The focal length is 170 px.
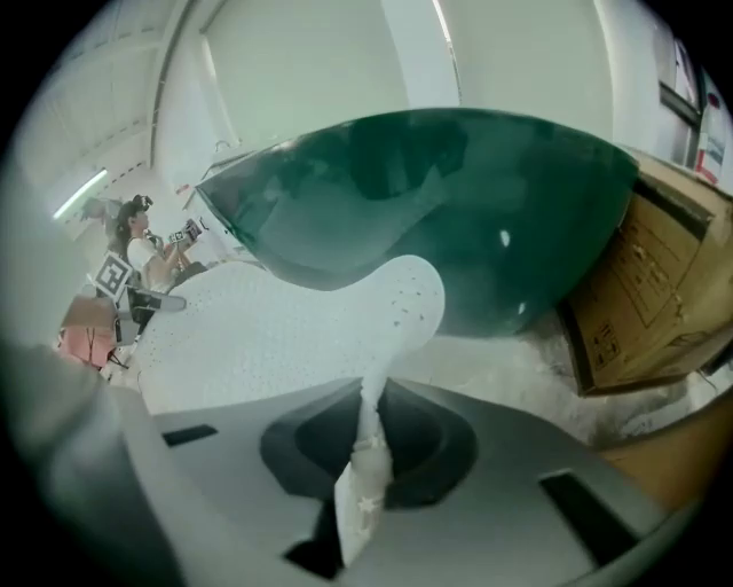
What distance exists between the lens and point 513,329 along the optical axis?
409mm

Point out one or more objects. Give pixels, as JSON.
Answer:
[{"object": "mat", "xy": [288, 327]}]

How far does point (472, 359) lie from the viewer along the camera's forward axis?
1.472 feet

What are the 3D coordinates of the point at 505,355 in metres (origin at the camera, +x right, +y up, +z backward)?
(0.394, -0.189, -0.421)

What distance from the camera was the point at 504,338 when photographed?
45.6 cm

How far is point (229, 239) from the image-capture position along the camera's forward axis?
955 mm

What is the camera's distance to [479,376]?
40.8 cm

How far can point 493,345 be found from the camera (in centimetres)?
45.5

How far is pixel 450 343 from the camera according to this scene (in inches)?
19.84

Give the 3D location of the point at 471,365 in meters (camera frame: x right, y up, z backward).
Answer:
(0.285, -0.211, -0.439)

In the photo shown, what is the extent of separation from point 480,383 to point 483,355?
85mm

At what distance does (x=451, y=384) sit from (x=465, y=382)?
3.9 cm

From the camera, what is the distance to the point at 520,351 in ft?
1.354
